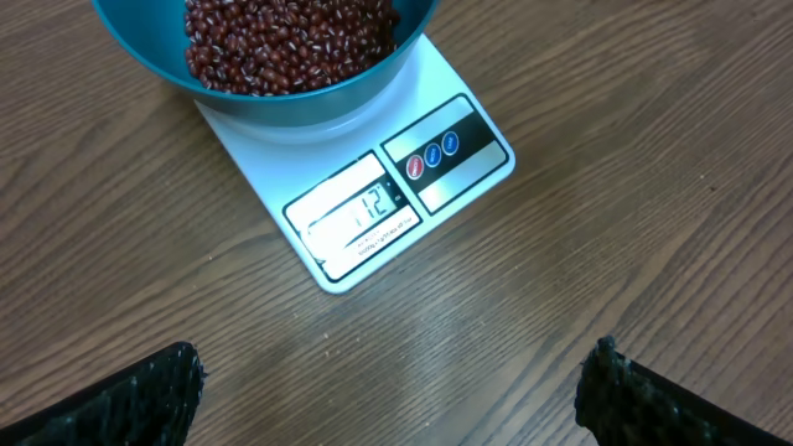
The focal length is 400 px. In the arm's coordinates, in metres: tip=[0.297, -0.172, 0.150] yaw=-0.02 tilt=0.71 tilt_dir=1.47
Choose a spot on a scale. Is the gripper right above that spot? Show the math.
Scale: pixel (364, 177)
Where the gripper would land: (380, 343)
Error right in the picture ≈ -0.012 m
Error up in the picture ≈ 0.100 m
Picture right, in the arm's axes = (cos(yaw), sin(yaw)) = (cos(-0.02), sin(-0.02)) = (1.000, -0.020)
Picture up, in the arm's axes = (-sin(yaw), cos(yaw)) = (0.020, 1.000)
Move = error right × picture right + error up × picture up = -0.012 × (1.000, -0.020) + 0.100 × (0.020, 1.000) = (-0.010, 0.100) m
Goal = tip + move = (0.297, -0.172) + (-0.010, 0.100) = (0.287, -0.072) m
Distance to move = √((-0.010)² + 0.100²) = 0.100 m
Lined up (within 0.02 m)? 0.100 ≥ 0.02, so no
